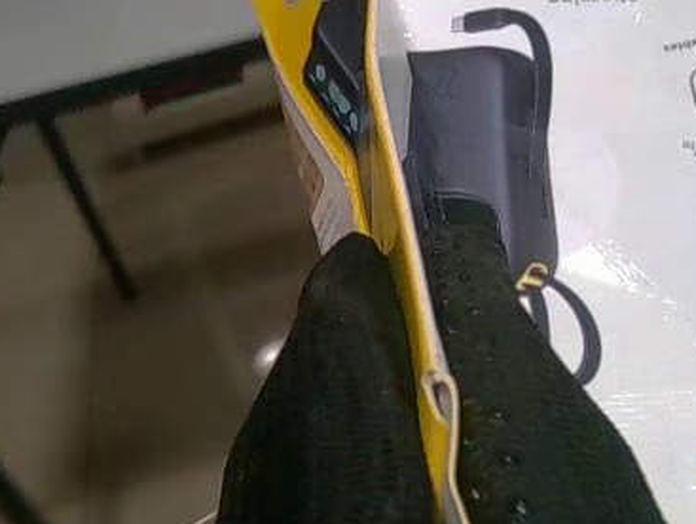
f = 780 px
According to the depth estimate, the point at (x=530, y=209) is 0.114 metres from the camera.
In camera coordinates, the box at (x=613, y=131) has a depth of 0.121 metres.
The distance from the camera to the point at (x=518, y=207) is 0.114 metres.
